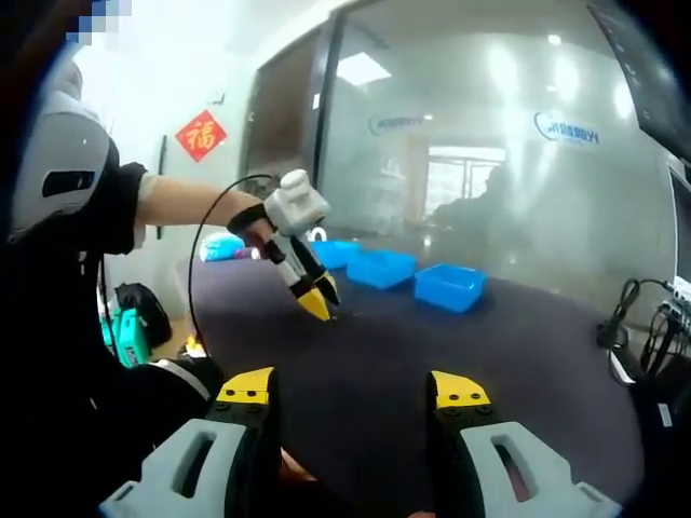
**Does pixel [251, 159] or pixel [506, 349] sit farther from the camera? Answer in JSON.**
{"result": "pixel [251, 159]"}

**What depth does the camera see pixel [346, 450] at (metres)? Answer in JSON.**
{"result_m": 0.135}

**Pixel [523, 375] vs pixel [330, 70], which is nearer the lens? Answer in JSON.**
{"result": "pixel [523, 375]"}

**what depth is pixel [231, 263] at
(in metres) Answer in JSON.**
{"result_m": 0.587}

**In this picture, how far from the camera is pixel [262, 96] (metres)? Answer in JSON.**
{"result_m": 1.381}

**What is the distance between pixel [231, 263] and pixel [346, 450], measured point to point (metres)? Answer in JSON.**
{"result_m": 0.592}

